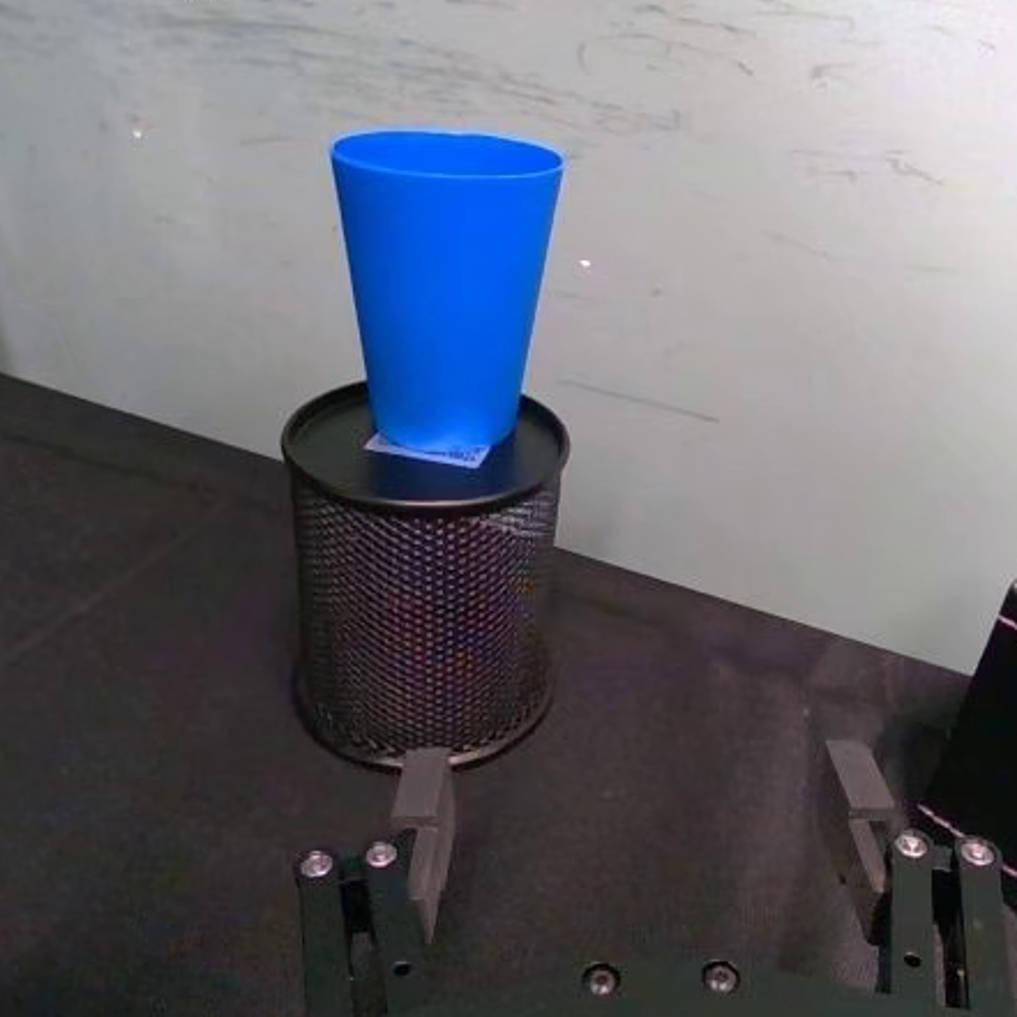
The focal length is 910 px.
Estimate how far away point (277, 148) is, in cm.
68.3
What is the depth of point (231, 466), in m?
0.428
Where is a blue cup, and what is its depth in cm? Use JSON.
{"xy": [446, 211], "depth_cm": 22.2}
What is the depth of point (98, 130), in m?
0.753
